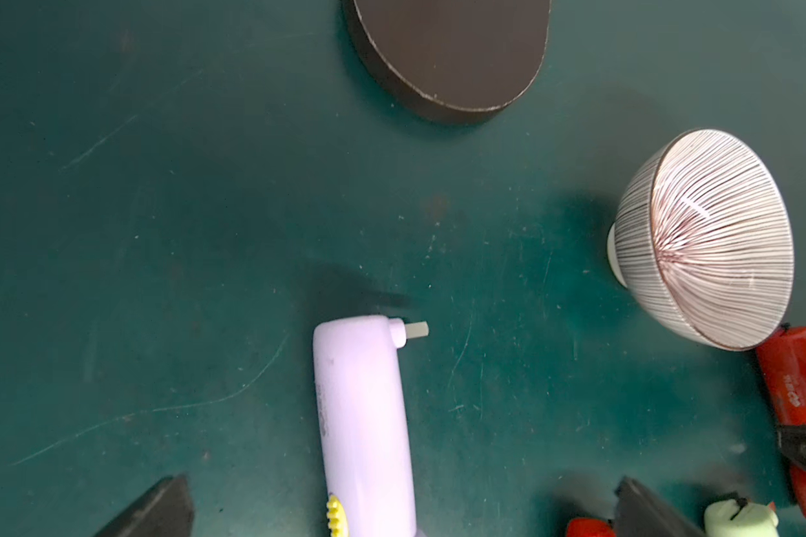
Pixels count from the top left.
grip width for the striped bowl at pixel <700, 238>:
0.11 m
